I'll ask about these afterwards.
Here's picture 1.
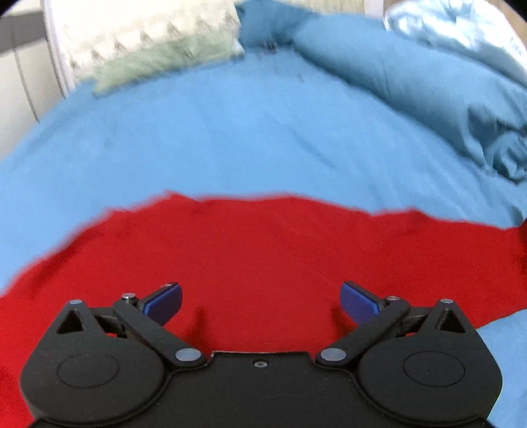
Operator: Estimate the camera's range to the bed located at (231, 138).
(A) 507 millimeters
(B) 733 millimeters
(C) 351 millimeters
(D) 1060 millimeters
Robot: (C) 351 millimeters
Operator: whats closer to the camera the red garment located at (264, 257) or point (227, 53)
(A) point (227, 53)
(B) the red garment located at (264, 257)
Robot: (B) the red garment located at (264, 257)
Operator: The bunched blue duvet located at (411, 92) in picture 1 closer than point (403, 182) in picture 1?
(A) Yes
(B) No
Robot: (B) No
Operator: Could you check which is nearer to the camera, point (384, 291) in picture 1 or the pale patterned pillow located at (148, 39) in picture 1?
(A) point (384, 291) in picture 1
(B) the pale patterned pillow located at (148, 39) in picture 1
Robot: (A) point (384, 291) in picture 1
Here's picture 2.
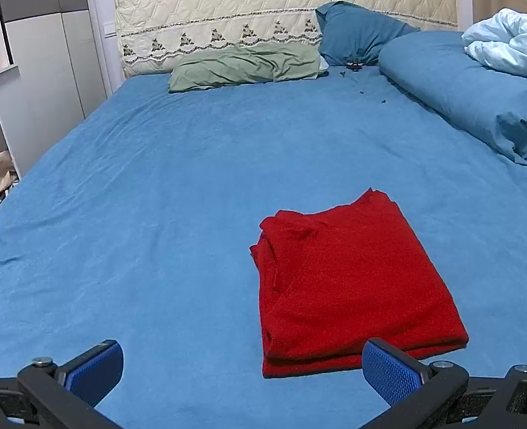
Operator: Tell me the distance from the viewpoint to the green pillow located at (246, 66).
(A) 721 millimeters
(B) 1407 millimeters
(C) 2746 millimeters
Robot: (B) 1407 millimeters
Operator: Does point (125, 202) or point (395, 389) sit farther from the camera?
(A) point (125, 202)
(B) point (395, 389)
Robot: (A) point (125, 202)
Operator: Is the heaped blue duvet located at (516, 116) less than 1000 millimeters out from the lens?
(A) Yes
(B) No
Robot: (A) Yes
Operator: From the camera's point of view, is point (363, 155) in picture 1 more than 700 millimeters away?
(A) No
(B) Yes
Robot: (A) No
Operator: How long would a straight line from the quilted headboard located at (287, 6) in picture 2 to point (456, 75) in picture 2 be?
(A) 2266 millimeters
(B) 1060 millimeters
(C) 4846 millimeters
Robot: (B) 1060 millimeters
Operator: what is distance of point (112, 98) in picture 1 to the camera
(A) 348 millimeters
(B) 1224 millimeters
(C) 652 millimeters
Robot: (C) 652 millimeters
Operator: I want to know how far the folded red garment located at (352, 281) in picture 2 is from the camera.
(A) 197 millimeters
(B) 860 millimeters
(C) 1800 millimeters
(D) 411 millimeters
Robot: (D) 411 millimeters
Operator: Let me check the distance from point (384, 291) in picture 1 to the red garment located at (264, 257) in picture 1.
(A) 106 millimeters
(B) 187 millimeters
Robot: (A) 106 millimeters
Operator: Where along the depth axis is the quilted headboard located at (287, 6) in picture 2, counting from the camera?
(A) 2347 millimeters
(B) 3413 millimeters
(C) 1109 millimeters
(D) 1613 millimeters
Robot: (D) 1613 millimeters
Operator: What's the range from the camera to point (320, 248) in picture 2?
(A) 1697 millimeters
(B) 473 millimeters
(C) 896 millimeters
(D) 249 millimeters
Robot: (B) 473 millimeters
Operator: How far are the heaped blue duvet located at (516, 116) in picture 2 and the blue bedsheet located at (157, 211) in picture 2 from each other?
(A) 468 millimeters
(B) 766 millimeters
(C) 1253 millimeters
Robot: (B) 766 millimeters
